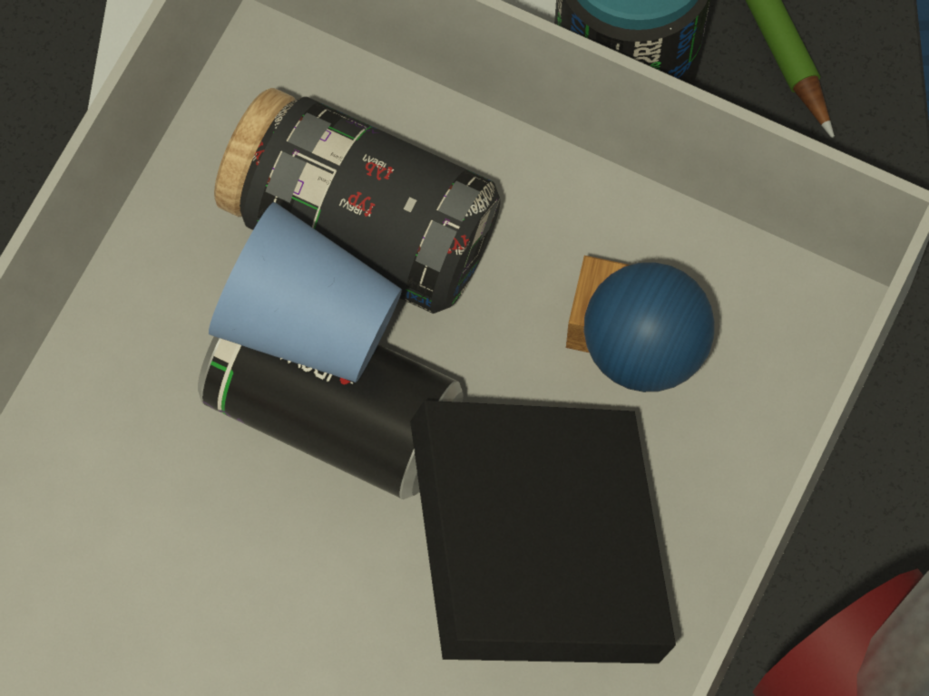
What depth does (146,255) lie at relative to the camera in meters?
1.60

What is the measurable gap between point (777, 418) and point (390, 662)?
0.784ft

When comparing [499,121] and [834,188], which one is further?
[499,121]

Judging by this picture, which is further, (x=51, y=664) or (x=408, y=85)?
(x=408, y=85)

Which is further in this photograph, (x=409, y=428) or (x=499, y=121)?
(x=499, y=121)

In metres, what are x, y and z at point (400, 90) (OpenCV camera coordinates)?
(-0.035, -0.140, 1.637)

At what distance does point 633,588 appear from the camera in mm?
1465

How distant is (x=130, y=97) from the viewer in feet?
5.05

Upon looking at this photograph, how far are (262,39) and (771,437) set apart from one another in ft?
1.16

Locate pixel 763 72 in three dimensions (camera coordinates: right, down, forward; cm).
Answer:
(16.3, -15.0, 164.5)

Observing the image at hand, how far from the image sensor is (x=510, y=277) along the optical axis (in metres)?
1.60

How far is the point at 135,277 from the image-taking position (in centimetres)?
159.8

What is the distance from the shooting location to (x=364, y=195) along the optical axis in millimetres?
1535

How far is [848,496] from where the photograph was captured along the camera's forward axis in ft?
5.12

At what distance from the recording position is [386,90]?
5.370 ft

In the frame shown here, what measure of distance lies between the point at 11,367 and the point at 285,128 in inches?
7.35

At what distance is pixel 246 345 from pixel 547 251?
19.9 centimetres

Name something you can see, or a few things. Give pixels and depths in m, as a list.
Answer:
- cup [304,299]: 1.460 m
- jar [361,194]: 1.535 m
